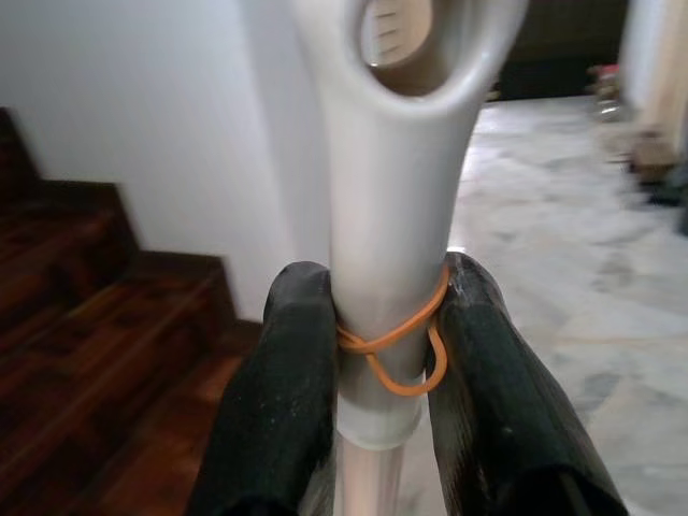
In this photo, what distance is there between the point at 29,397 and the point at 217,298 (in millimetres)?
354

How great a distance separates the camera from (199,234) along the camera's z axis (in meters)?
0.885

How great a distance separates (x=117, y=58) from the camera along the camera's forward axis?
772 mm

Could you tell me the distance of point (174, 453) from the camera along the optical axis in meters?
0.774

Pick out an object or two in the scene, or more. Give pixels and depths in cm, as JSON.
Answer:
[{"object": "broom handle", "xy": [388, 259], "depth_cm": 6.9}]

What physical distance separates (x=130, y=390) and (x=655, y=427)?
3.388 ft

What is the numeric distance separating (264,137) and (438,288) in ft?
2.321

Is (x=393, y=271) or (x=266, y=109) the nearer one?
(x=393, y=271)

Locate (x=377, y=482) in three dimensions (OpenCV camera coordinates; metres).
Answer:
(0.008, 0.061, 0.118)

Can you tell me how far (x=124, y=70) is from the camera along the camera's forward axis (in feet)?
2.545

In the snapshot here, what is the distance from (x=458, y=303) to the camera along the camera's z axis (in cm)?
7.4

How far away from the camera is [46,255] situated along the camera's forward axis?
0.851 meters

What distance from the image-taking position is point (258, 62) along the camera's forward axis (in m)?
0.687

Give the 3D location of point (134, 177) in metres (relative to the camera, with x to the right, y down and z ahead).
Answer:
(-0.426, -0.155, 0.871)

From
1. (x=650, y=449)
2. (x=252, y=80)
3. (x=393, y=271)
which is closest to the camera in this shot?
(x=393, y=271)

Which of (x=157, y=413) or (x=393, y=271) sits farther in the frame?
(x=157, y=413)

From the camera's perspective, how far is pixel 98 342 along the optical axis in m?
0.798

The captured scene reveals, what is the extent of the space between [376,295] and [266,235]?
76.9 cm
